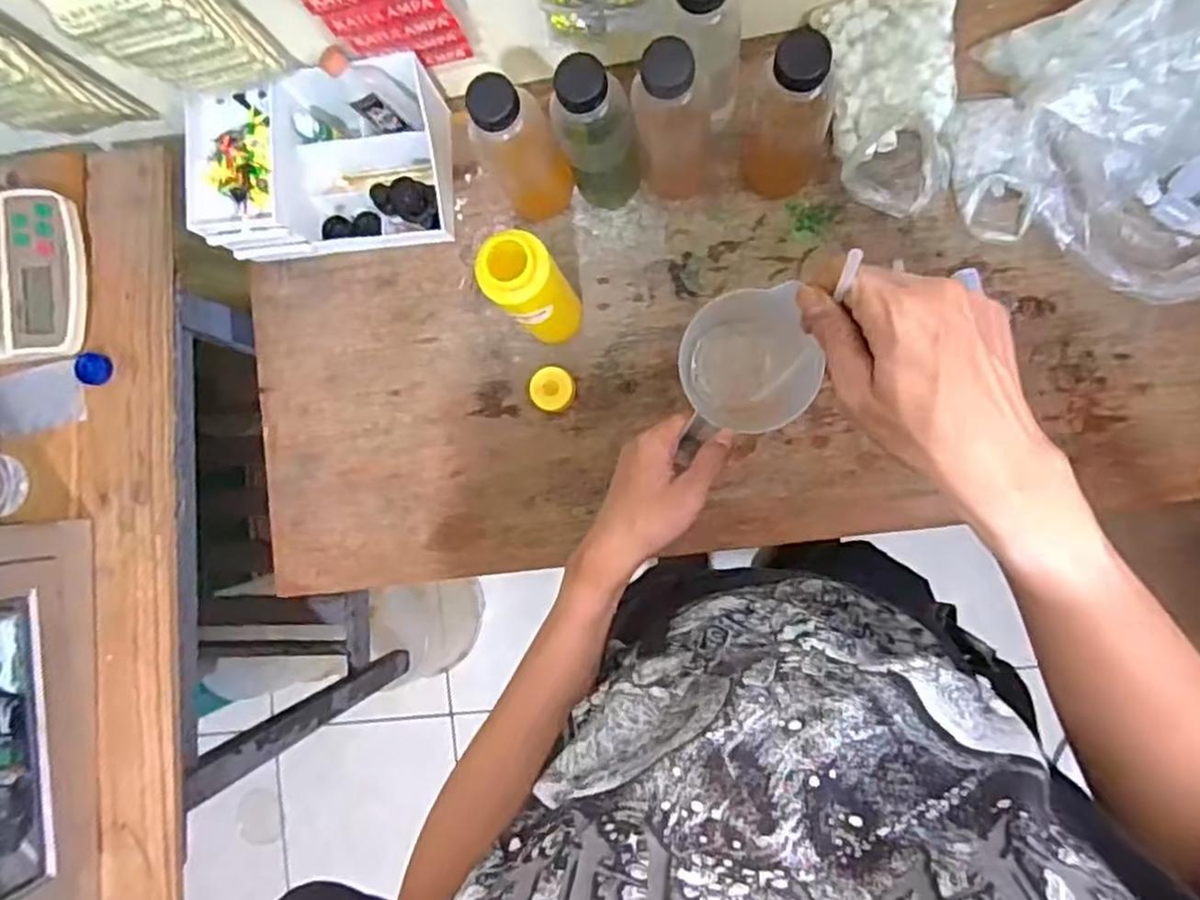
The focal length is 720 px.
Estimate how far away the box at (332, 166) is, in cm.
71.0
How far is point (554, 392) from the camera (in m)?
0.712
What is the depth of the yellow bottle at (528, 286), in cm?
63.3
